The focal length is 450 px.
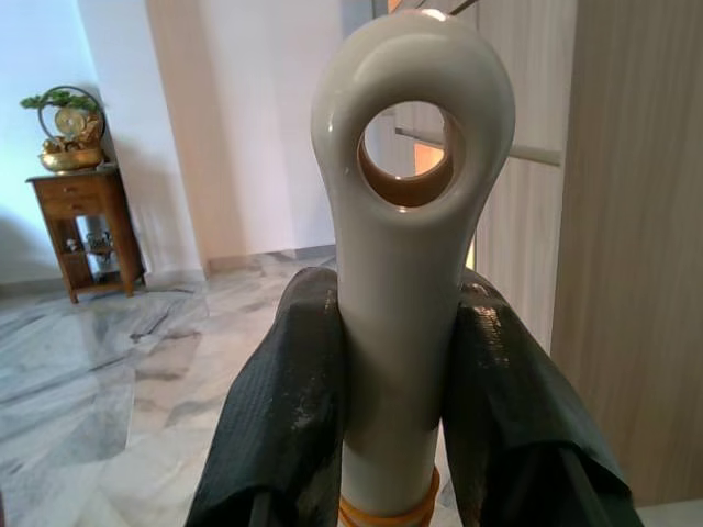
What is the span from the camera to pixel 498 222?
948 mm

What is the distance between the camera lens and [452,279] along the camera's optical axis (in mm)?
69

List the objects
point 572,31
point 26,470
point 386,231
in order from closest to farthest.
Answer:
point 386,231, point 572,31, point 26,470

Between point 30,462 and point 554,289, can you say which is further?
point 30,462

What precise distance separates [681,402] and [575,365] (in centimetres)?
24.0

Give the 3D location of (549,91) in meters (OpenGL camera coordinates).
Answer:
(0.309, 0.273, -0.707)

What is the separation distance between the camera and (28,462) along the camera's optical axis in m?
1.181

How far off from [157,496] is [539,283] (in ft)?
3.221

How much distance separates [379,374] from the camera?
0.072 m

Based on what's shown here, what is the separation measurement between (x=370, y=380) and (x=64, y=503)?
1.316 meters

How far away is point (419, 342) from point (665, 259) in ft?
2.859

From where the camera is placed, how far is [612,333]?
0.791 metres

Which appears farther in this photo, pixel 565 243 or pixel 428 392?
pixel 565 243

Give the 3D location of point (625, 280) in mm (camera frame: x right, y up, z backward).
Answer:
(467, -32, -767)

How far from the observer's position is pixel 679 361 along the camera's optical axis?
81.7cm

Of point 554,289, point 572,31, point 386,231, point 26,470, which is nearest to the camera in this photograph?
point 386,231

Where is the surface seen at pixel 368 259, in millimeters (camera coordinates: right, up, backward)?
(2, 0, -67)

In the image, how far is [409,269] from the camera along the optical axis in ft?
0.213

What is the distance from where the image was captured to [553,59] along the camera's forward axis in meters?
0.686

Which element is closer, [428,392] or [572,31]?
[428,392]

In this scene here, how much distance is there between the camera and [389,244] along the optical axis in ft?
0.212

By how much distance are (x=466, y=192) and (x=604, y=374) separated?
894 millimetres

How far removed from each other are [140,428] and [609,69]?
4.594 ft
